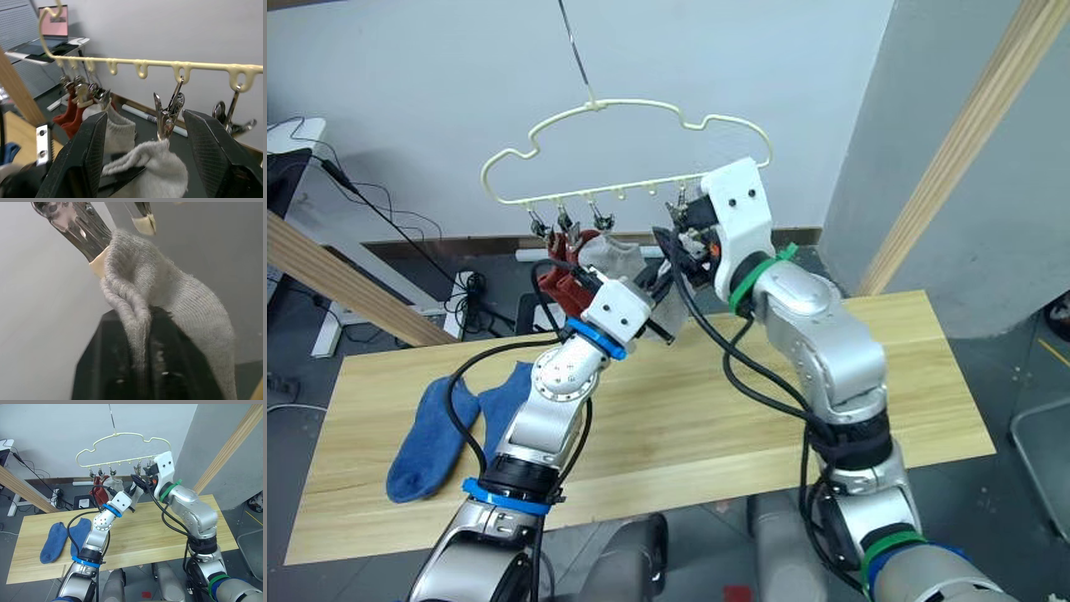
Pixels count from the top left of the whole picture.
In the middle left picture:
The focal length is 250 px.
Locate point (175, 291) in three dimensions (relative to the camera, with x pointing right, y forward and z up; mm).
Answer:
(19, 110, 4)

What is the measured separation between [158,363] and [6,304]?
2.632ft

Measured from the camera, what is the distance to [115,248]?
0.311 ft

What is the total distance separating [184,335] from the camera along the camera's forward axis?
0.075m

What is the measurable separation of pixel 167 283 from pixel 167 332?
0.040 m

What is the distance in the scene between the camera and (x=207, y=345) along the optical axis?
0.102 m

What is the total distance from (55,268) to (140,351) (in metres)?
0.828

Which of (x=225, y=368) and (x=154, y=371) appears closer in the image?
(x=154, y=371)

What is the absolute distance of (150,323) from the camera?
0.075m

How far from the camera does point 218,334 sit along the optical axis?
104 mm

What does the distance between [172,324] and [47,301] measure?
2.705 ft

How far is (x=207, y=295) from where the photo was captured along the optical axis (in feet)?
0.359

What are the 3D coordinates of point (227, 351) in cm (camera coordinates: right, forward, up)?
(3.8, 10.2, -2.0)

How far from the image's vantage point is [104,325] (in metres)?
0.074

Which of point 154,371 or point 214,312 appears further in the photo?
point 214,312

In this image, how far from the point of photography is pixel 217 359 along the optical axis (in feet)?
0.327
